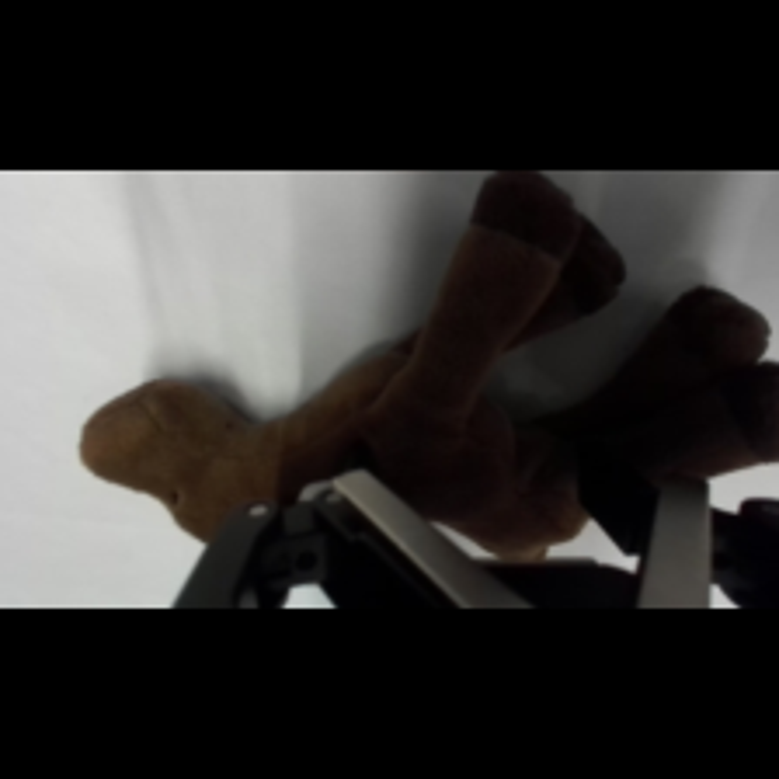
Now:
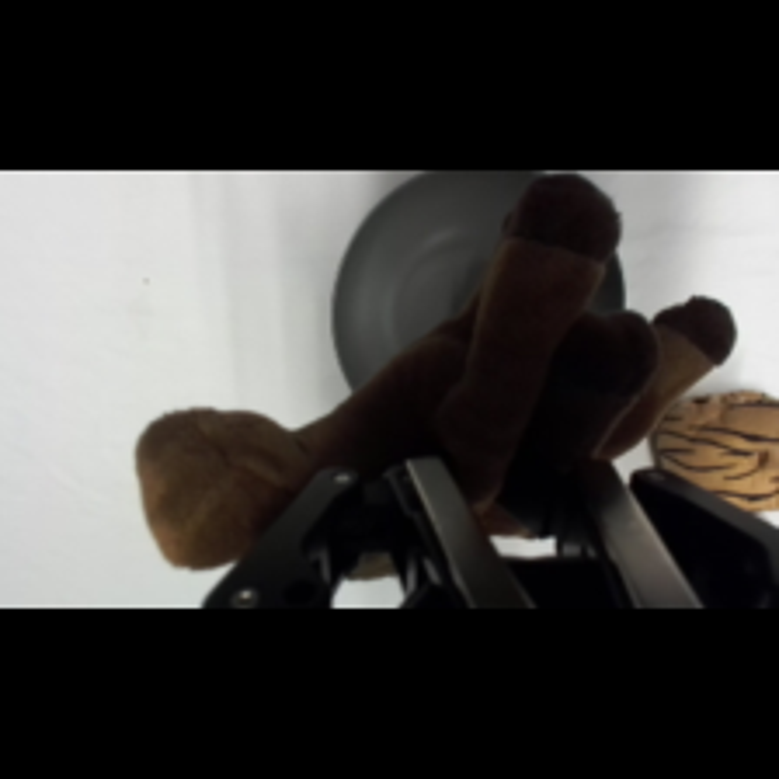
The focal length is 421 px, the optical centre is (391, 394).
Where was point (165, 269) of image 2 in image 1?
out of view
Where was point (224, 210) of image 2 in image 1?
out of view
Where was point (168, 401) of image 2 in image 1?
out of view
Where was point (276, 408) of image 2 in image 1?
out of view
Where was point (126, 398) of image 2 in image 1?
out of view
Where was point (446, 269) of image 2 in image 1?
out of view
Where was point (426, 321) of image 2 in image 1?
out of view
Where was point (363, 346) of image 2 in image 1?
out of view
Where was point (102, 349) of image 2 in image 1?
out of view
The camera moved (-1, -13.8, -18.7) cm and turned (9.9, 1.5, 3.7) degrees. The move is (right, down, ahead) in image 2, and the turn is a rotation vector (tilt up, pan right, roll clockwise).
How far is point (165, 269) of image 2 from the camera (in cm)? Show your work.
Match in image 1: out of view, so can't triangulate
Depth ≈ 31.1 cm
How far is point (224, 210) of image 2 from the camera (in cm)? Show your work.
Match in image 1: out of view, so can't triangulate
Depth ≈ 30.1 cm
